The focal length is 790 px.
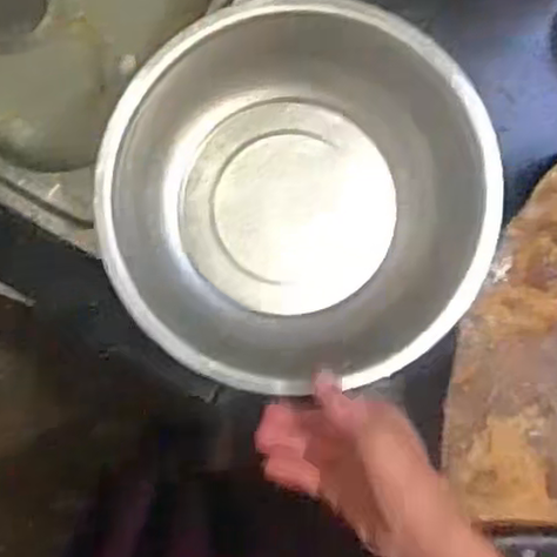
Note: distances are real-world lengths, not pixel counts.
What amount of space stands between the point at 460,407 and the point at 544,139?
0.335 m

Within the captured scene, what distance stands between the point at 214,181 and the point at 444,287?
205 mm

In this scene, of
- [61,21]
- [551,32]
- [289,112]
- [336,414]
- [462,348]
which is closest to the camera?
[336,414]

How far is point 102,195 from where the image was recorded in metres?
0.570

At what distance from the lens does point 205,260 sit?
67.0 cm

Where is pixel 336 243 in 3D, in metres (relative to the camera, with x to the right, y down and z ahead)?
(0.047, -0.029, 0.679)

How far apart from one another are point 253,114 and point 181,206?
0.095m

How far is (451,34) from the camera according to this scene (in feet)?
2.545

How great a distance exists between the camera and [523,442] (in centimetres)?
57.4

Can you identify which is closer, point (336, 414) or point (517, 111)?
point (336, 414)

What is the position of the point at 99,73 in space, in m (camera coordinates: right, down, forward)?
(-0.192, -0.219, 0.829)

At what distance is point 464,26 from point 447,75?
0.218 metres

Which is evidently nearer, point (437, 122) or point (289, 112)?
point (437, 122)

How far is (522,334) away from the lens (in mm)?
580

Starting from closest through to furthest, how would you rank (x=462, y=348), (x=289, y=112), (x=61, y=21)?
1. (x=462, y=348)
2. (x=289, y=112)
3. (x=61, y=21)

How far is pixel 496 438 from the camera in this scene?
0.572m

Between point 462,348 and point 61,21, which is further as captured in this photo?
point 61,21

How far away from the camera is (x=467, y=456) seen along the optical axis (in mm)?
568

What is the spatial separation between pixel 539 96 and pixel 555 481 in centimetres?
37.4

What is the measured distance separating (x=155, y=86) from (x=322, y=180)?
167 mm

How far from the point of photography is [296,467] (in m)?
0.549

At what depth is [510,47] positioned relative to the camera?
76.9 cm

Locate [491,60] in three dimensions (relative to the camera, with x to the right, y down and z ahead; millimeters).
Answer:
(195, -203, 778)
